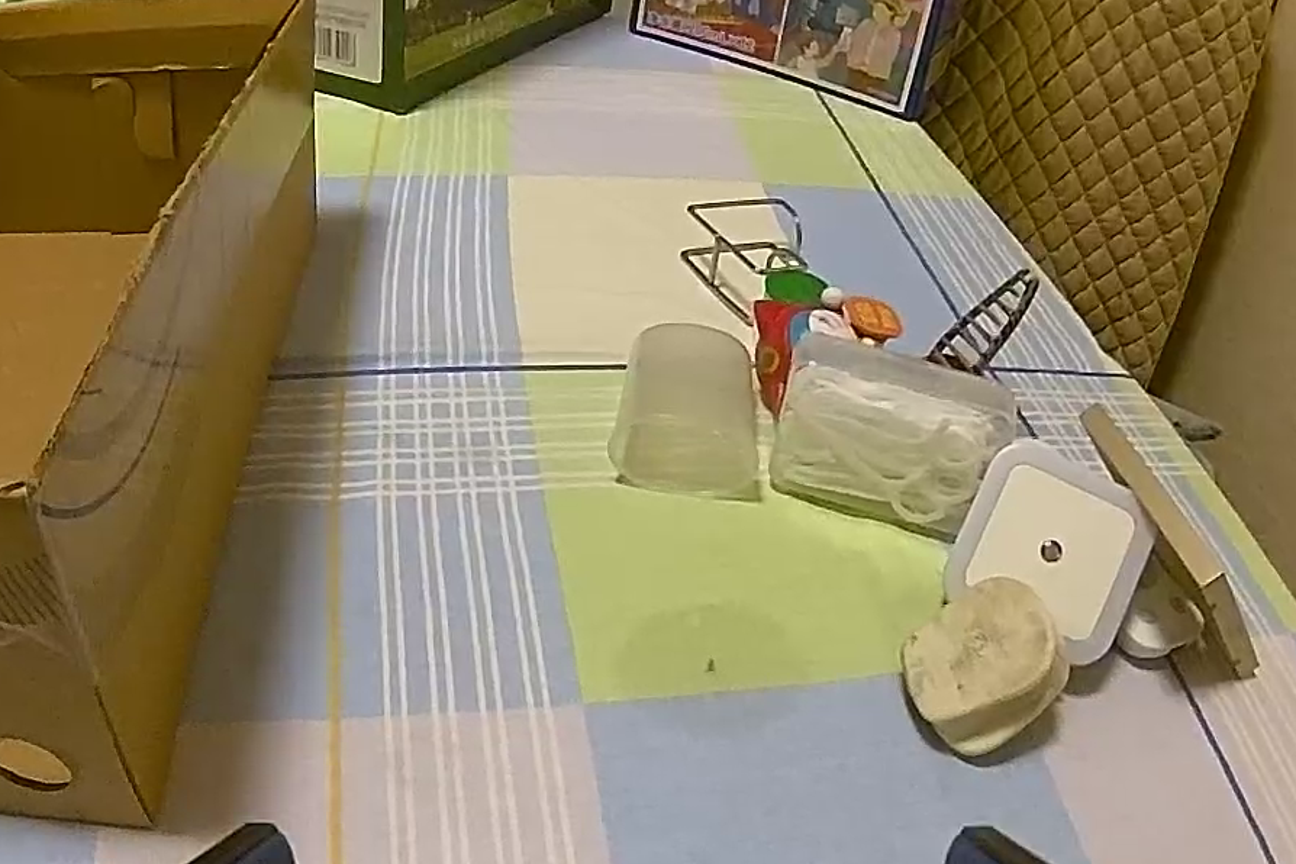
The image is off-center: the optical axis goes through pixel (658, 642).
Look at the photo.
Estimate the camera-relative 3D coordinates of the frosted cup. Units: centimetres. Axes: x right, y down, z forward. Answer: (2.5, -6.5, 42.3)
